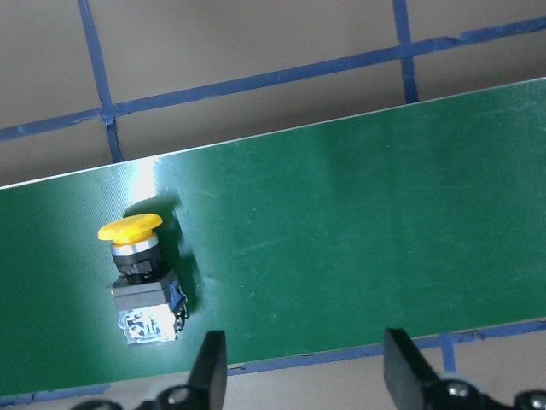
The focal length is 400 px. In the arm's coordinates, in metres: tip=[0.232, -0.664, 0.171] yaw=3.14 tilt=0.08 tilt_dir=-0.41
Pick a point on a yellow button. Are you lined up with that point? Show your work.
Yellow button: pixel (131, 230)
Going straight down, the gripper lands at: (304, 278)
Offset right in the picture ≈ -0.106 m
Offset up in the picture ≈ 0.037 m
Picture right, in the arm's axes = (cos(yaw), sin(yaw)) = (cos(3.14), sin(3.14)) = (-1.000, 0.002)
Picture up, in the arm's axes = (-sin(yaw), cos(yaw)) = (-0.002, -1.000)
Move = offset right × picture right + offset up × picture up = -0.106 × (-1.000, 0.002) + 0.037 × (-0.002, -1.000) = (0.106, -0.037) m
New position = tip + move = (0.232, -0.664) + (0.106, -0.037) = (0.338, -0.701) m
Length of the move = √(0.106² + (-0.037)²) = 0.112 m
Lined up (within 0.02 m)? 0.112 ≥ 0.02, so no
